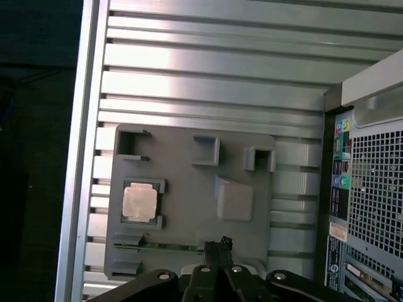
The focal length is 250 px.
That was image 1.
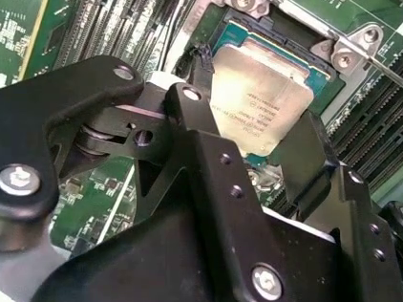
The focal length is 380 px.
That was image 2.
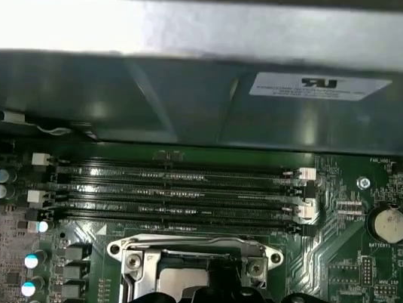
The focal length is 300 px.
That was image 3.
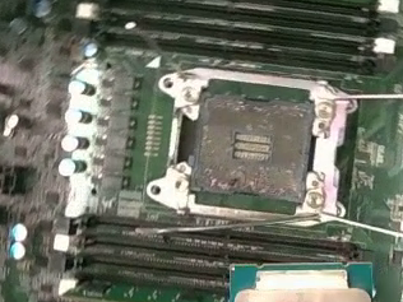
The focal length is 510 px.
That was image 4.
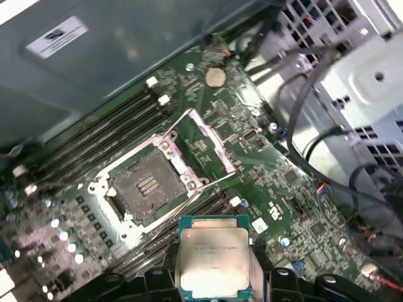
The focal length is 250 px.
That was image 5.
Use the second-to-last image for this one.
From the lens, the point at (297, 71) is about 257 millimeters away.
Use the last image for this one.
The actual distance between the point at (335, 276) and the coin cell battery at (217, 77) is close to 191 millimeters.
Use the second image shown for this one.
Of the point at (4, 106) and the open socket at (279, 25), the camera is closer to the point at (4, 106).
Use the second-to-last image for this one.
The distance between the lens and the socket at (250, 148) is 259 millimeters.
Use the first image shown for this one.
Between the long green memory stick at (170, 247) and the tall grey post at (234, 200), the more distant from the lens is the long green memory stick.
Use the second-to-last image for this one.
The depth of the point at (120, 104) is 263 millimeters.
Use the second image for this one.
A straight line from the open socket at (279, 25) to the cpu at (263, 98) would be 30 millimeters long.
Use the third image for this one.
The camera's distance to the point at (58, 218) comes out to 176 millimeters.
